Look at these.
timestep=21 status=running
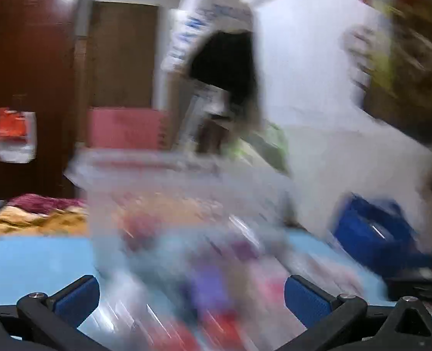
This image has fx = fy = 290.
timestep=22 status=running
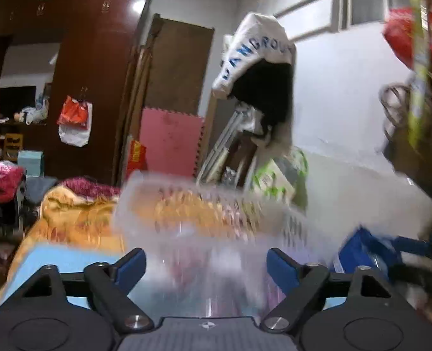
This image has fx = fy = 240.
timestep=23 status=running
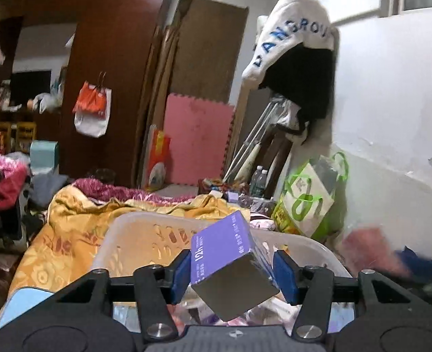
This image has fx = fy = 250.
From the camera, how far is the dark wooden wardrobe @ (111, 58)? 198.4 centimeters
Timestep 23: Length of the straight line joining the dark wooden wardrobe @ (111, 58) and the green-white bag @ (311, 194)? 203.5 centimeters
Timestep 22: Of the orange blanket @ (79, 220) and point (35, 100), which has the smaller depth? The orange blanket @ (79, 220)
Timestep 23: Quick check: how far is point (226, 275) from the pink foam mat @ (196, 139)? 271.7 centimeters
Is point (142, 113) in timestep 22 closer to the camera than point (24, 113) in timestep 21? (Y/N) N
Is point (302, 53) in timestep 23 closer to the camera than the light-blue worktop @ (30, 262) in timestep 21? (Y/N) N
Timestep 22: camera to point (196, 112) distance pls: 291.3 centimeters
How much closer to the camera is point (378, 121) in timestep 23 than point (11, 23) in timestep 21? 89.1 centimeters
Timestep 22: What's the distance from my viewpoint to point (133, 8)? 187.3 centimeters
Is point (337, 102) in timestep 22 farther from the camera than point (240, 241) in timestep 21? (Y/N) Y
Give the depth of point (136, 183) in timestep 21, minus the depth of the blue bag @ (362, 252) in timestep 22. -36.8 centimeters
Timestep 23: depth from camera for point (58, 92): 215.4 centimeters
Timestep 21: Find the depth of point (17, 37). 180.7 centimeters
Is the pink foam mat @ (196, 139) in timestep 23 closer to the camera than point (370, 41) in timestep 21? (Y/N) N
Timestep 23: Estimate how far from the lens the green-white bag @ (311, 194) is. 97.8 centimeters
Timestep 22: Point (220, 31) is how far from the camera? 270.1 centimeters
